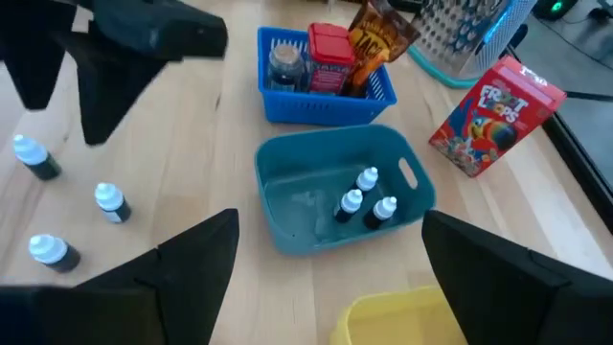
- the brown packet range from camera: 34.8 cm
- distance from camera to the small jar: 34.3 cm
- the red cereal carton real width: 7.3 cm
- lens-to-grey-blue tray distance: 31.8 cm
